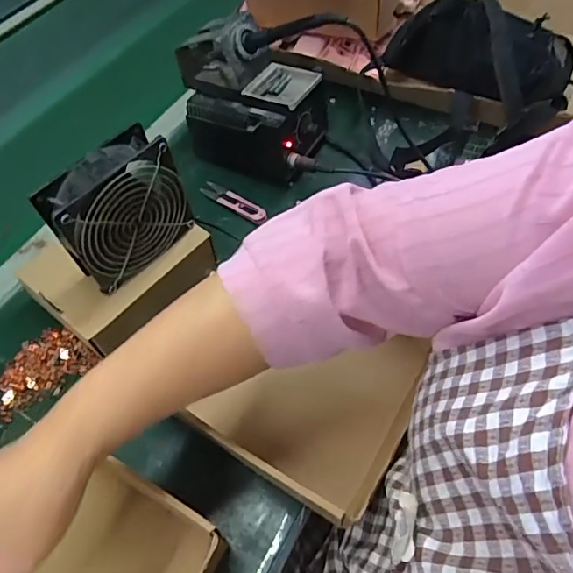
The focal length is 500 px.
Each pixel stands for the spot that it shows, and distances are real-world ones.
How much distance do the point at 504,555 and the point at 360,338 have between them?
15.1cm

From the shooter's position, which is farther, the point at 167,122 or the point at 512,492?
the point at 167,122

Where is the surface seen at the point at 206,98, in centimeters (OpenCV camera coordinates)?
(-9.8, -23.0, 61.3)

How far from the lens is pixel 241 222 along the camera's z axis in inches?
23.68

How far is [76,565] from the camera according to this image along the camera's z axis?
390 millimetres

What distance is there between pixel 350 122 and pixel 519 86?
224 mm

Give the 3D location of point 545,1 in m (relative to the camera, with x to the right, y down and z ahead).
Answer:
(0.382, -0.421, 0.739)

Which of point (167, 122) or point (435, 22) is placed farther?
point (167, 122)

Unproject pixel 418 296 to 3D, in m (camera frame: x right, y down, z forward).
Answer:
(0.080, 0.006, 0.302)

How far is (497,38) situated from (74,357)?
63.2 cm

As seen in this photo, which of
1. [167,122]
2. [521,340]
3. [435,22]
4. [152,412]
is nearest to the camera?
[521,340]

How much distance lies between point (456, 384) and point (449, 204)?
105 millimetres

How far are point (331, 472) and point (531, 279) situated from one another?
0.28 meters

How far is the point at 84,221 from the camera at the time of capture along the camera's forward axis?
419 millimetres

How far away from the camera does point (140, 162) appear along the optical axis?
43.8 cm

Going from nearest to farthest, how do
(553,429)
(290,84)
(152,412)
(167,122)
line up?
(553,429) < (152,412) < (290,84) < (167,122)

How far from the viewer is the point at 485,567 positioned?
253 millimetres

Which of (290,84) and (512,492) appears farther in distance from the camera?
(290,84)

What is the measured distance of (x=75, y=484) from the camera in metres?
0.28

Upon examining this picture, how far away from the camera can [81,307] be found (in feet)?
1.60

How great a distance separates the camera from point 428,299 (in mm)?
302

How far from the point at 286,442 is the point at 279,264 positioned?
203 mm

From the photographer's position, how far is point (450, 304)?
299 mm
